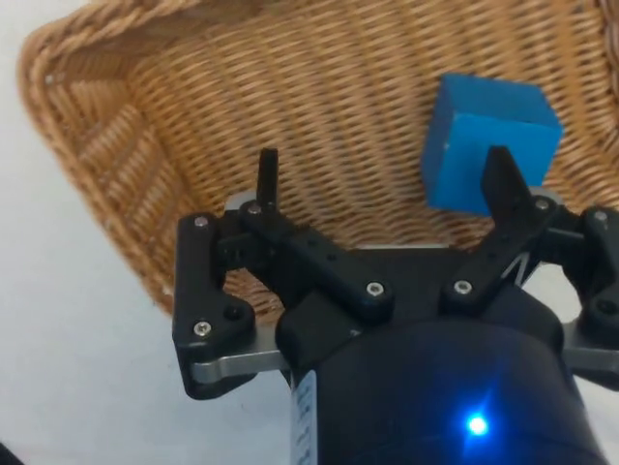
basket pixel: (146,127)
pixel (409,116) distance from viewpoint: 31.6 centimetres.
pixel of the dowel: Not in this picture.
